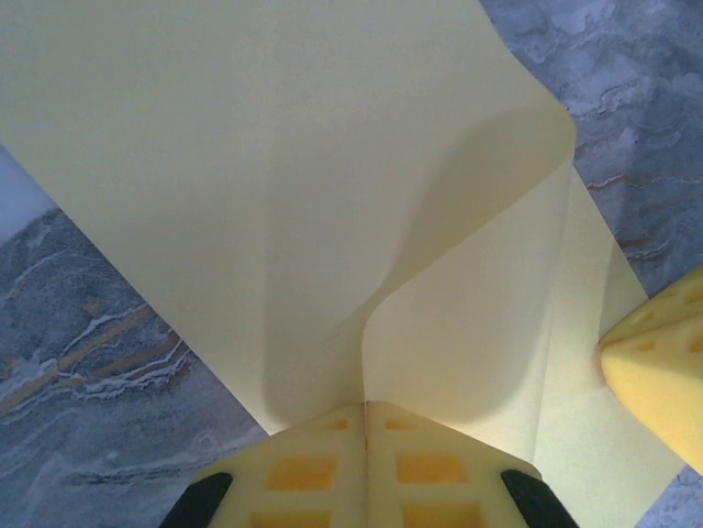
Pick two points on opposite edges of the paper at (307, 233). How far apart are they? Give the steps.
True size ~ 11.4 cm
Edges: (86, 233), (583, 233)
Apparent size = 583 - 86 = 497 px
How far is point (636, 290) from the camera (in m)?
0.119
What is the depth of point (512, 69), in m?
0.104
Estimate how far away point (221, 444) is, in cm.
8.8
